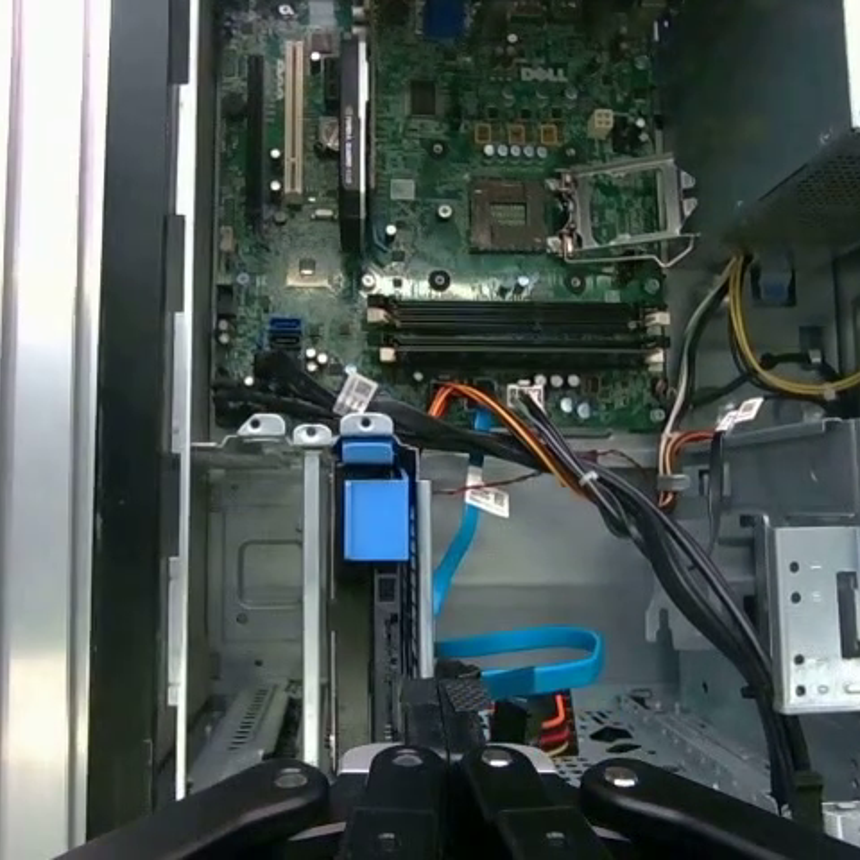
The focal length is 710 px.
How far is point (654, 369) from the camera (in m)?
0.39
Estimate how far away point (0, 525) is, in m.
0.38
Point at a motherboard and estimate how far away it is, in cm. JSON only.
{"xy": [455, 201], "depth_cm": 39.0}
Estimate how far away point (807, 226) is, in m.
0.35
